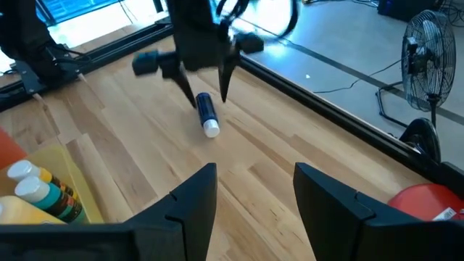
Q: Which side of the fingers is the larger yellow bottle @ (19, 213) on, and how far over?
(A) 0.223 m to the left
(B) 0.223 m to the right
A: A
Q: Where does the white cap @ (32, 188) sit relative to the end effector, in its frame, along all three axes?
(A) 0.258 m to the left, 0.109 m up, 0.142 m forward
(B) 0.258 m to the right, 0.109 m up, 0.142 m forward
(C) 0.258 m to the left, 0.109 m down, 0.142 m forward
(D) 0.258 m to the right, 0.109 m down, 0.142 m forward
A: C
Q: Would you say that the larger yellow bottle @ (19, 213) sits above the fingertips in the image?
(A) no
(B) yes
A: A
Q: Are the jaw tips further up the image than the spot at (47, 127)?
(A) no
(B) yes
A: A
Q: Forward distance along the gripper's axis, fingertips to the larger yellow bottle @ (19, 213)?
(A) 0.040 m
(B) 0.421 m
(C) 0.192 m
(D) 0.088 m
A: D
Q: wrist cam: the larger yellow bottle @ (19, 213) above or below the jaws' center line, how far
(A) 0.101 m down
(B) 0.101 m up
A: A
